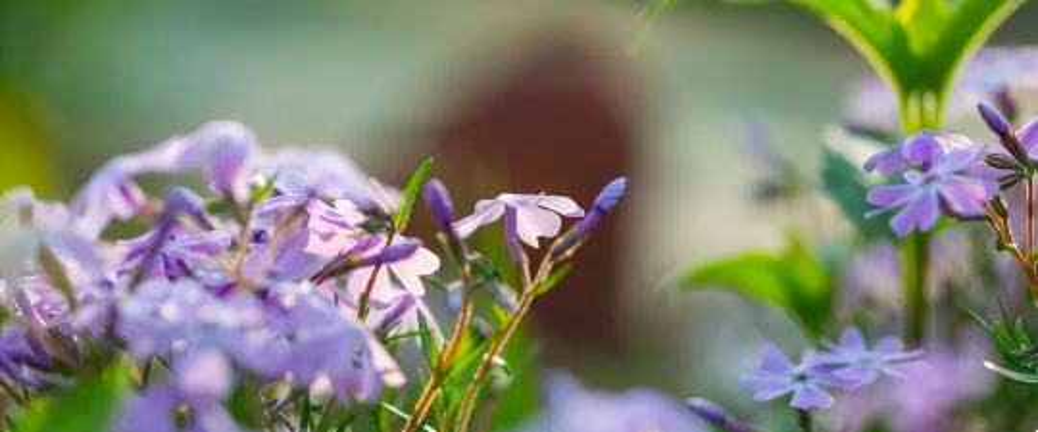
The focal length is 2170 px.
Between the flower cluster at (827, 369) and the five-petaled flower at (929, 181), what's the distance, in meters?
Roughly 0.041 meters.
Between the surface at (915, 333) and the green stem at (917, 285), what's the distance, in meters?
Roughly 0.010 meters.
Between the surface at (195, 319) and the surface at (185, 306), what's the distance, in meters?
Roughly 0.004 meters.
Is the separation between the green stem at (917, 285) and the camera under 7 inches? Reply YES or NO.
NO.
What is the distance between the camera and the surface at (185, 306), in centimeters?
Roughly 29.1 centimeters.
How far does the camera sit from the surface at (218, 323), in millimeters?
Roughly 288 millimeters.
